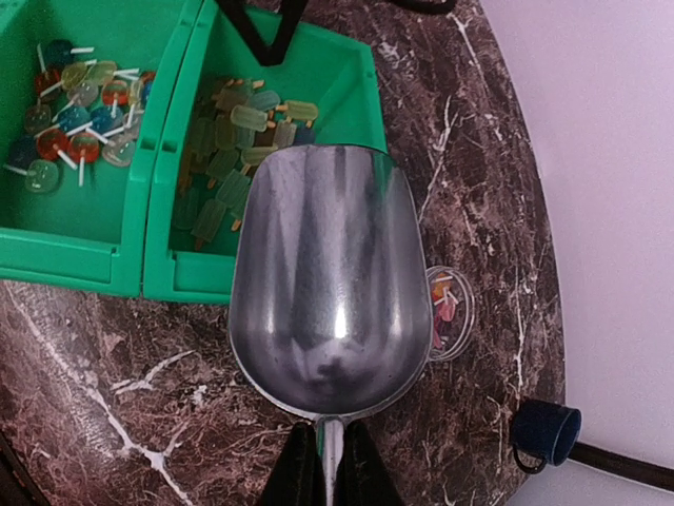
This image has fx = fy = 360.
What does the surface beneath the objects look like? Dark reddish-brown marble with pale veins
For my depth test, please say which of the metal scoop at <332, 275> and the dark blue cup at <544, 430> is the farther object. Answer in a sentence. Of the metal scoop at <332, 275> and the dark blue cup at <544, 430>, the more remote from the camera is the dark blue cup.
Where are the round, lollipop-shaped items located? They are inside the left-hand green bin.
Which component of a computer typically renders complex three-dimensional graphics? The graphics processing unit (GPU)
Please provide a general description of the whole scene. A shiny metal scoop is held in the foreground above a marble-patterned surface. Behind it are two green bins containing small, colorful items on sticks, some round and others shaped like ice pops. A small clear container and a dark blue cup are on the right side.
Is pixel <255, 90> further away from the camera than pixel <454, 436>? No
